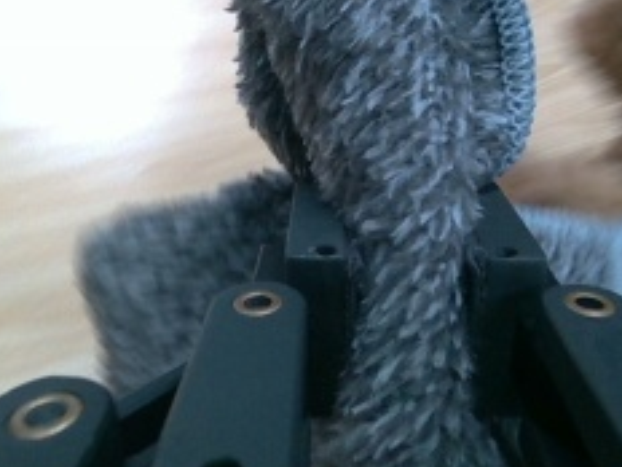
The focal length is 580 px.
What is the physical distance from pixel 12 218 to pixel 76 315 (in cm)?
5.6

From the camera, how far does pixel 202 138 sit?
306 mm

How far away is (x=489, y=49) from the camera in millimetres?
102

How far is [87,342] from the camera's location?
0.229m

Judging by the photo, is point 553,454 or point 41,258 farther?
point 41,258

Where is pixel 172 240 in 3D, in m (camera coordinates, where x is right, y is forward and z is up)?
(-0.027, 0.120, -0.001)

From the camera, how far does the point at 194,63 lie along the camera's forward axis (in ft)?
1.123

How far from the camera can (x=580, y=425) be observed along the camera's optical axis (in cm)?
6.2

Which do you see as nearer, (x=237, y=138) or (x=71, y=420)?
(x=71, y=420)

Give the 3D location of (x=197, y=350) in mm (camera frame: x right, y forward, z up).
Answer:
(-13, 69, -14)

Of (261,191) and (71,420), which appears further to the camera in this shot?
(261,191)

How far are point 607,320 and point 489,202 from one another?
3.1 centimetres

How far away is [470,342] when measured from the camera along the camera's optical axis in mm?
85

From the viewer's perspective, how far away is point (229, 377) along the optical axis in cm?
6.4

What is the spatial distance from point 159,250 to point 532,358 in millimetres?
74

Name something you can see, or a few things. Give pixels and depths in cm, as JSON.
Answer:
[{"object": "ribbed hem", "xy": [500, 12], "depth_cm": 10.0}]

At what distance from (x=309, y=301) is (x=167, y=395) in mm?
23

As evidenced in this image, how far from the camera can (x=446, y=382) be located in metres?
0.082
